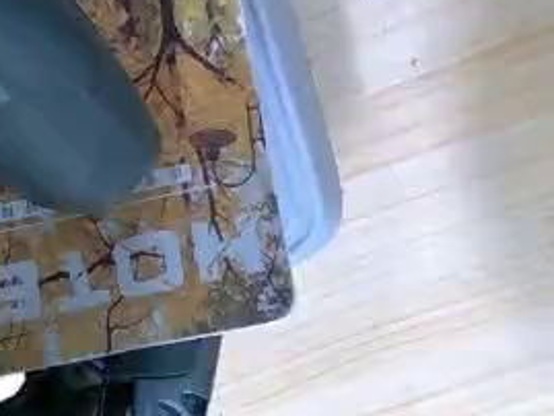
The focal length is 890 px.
> How far is the surface at (52, 334) located from the surface at (414, 287)? Reply in plain English.
From the surface at (52, 334) to the surface at (414, 287) it is 5.6 inches.
> If I'm looking through this camera, how far away is the surface at (318, 390)? Reply in plain English.
From the look of it, the surface at (318, 390) is 10.7 inches from the camera.
> Depth estimate for the surface at (52, 334), please. Reply in plain English.
Relative to the camera, the surface at (52, 334) sits at a depth of 5.2 inches.
> How much farther into the scene does the surface at (295, 118) lie than the surface at (268, 252)? Reply in plain English.
The extra depth of the surface at (295, 118) over the surface at (268, 252) is 2.1 inches.
